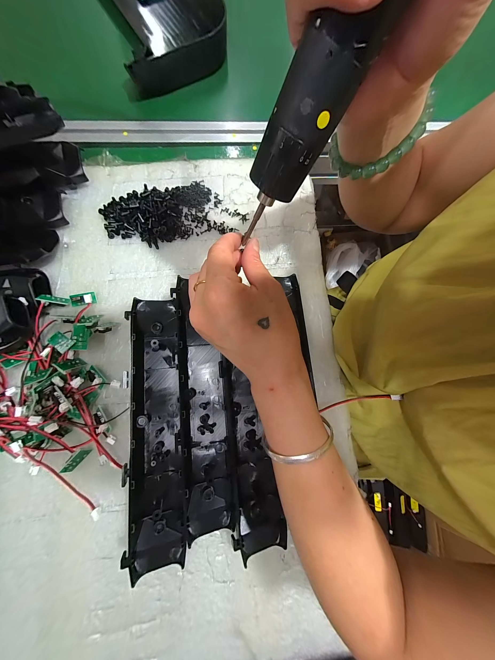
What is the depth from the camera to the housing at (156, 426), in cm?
22.6
